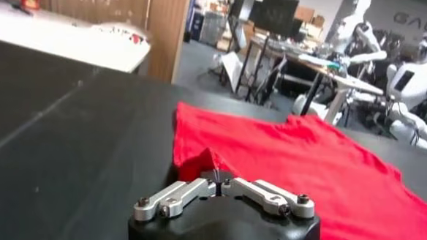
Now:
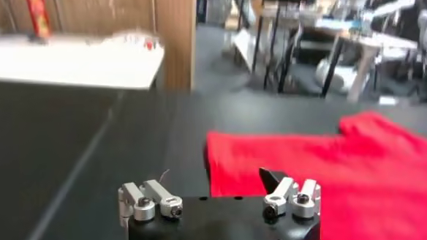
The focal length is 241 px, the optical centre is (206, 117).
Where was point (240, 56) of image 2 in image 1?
[226, 75]
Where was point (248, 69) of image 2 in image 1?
[232, 89]
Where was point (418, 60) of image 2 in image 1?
[382, 104]
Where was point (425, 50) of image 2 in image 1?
[389, 97]
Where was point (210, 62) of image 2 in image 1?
[196, 76]
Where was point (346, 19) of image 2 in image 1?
[327, 59]
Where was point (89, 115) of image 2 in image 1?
[58, 81]
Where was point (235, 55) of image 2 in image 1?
[221, 73]
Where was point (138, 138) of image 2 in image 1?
[103, 109]
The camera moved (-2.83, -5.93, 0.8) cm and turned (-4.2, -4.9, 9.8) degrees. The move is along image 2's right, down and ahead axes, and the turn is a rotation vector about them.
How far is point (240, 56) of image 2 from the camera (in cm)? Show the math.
In image 1: (226, 75)
Lens distortion: small
Corrected for the turn = (226, 75) rotated by (4.2, 4.9, -9.8) degrees = (238, 51)
Disparity in y = 51 - 56 = -5 px, too small to triangulate
Depth by eye ≈ 355.3 cm
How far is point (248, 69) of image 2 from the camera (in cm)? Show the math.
In image 1: (232, 89)
Lens distortion: small
Corrected for the turn = (232, 89) rotated by (4.2, 4.9, -9.8) degrees = (247, 65)
Disparity in y = 65 - 69 = -4 px, too small to triangulate
Depth by eye ≈ 330.2 cm
